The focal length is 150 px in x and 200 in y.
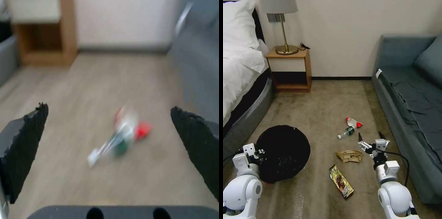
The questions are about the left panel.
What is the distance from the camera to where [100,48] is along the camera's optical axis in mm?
1373

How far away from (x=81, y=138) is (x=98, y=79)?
1.544 ft

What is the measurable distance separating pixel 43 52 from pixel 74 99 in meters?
0.61

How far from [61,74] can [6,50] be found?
1.282ft

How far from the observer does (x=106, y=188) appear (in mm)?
475

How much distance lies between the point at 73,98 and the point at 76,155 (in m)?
0.35

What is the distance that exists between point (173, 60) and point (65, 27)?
2.713ft

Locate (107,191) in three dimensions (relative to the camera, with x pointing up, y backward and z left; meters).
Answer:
(-0.196, -0.469, 0.007)

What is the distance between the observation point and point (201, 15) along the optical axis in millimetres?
741

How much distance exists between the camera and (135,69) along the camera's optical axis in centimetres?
113.2

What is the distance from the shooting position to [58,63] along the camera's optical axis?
113.6cm

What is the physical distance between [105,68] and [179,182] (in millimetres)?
811

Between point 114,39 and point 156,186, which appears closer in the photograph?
point 156,186

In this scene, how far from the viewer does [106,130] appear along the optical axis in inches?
26.12

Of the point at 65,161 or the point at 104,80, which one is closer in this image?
the point at 65,161

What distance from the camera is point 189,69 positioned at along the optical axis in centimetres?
83.5

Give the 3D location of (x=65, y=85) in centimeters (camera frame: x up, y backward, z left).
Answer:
(11.7, -95.3, 29.3)

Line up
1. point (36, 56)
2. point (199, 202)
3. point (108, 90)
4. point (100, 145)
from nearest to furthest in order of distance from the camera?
point (199, 202) < point (100, 145) < point (108, 90) < point (36, 56)

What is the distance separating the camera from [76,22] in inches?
50.71

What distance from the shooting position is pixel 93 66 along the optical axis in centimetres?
117.3

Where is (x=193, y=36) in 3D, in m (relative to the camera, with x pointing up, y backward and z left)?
(0.285, -0.797, -0.431)

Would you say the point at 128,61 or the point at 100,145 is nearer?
the point at 100,145

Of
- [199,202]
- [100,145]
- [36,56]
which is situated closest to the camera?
[199,202]
